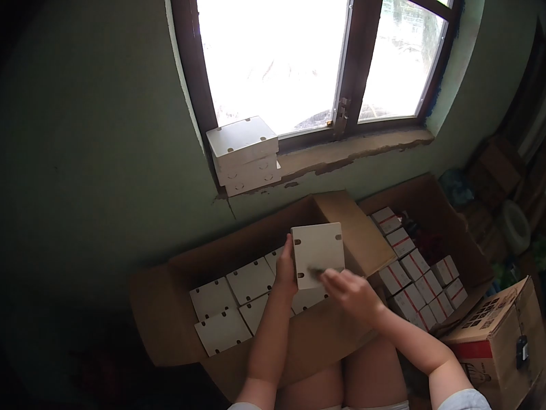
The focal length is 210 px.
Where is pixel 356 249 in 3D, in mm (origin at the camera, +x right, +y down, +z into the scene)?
(213, 117, 506)

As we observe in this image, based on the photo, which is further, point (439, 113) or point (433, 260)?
point (433, 260)

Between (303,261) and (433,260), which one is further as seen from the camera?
(433,260)

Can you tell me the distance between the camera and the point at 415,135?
61.2cm

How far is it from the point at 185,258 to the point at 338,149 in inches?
20.89

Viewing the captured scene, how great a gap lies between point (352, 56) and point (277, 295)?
0.574 m

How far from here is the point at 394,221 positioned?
0.865 metres

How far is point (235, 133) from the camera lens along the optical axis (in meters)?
0.424

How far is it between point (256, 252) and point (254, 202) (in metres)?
0.161

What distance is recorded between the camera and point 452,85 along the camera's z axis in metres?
0.449

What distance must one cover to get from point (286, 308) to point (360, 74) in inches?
23.55

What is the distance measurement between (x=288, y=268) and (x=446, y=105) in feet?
2.612

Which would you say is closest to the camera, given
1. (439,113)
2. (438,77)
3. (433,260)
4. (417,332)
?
(417,332)

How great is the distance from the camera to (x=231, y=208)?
1.747ft

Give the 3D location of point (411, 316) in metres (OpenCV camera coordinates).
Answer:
(0.528, 0.437, 0.604)

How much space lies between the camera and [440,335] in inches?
17.19

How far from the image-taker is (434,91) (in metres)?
0.518

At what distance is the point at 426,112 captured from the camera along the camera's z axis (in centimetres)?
59.7

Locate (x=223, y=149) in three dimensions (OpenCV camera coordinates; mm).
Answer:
(-99, -109, 400)

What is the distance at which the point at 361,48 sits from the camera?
0.371m

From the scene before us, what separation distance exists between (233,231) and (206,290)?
0.217m

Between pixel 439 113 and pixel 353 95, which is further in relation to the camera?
pixel 439 113

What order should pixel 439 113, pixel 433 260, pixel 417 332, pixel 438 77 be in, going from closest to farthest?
pixel 417 332, pixel 438 77, pixel 439 113, pixel 433 260
